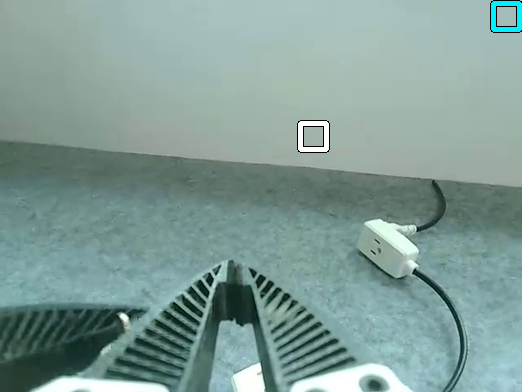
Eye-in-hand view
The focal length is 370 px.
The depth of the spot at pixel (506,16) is 13.7 inches.
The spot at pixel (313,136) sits 18.6 inches from the camera.
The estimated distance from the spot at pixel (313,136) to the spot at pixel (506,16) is 9.1 inches.
